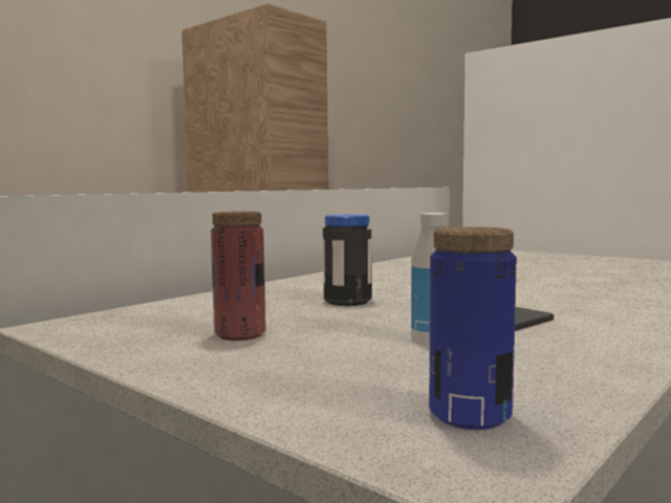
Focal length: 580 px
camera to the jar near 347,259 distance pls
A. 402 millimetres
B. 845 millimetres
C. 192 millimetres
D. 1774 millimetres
B
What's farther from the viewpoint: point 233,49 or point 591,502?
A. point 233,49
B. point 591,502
A
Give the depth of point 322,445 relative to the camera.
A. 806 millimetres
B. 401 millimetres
B
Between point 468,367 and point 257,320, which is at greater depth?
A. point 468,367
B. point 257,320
B
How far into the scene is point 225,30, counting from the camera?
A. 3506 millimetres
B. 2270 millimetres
B
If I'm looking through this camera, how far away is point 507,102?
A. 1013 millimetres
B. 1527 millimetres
B
